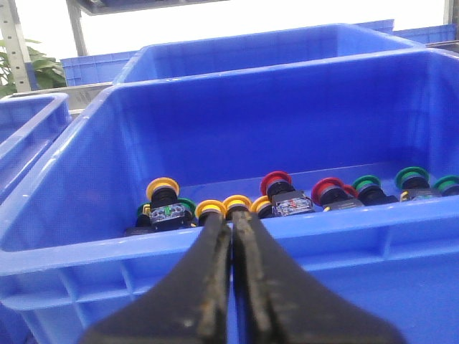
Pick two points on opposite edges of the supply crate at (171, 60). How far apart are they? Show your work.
True size ≈ 42.6 cm
Opposite edges: (125, 65), (387, 35)
Apparent size = √((387 − 125)² + (65 − 35)²) = 264 px
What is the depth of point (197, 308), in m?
0.061
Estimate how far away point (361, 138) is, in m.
0.497
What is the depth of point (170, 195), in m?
0.395
